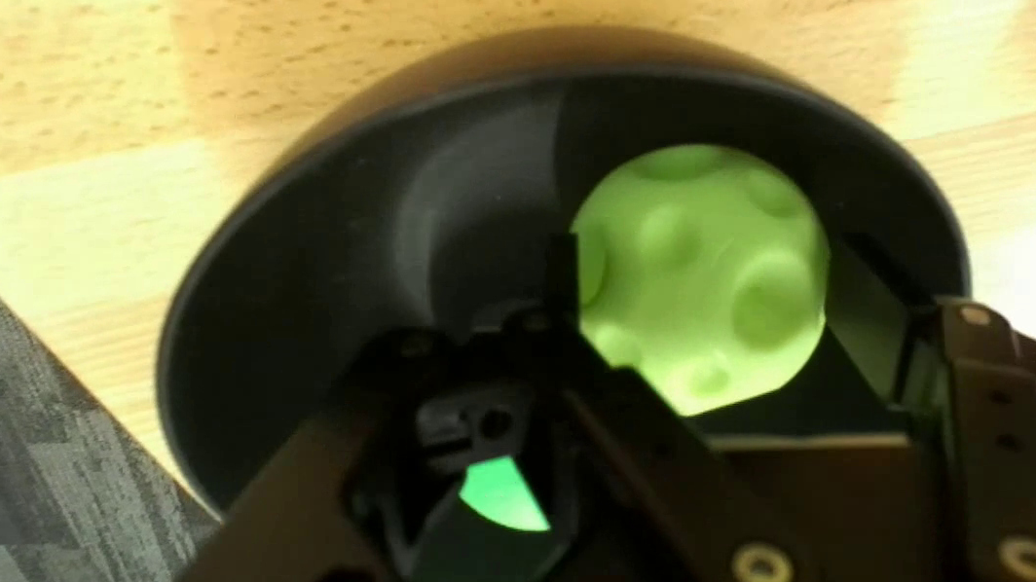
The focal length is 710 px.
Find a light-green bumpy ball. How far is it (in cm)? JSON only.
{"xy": [702, 276], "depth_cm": 15.1}
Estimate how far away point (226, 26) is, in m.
0.155
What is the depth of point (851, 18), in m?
0.174
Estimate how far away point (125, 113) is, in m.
0.164
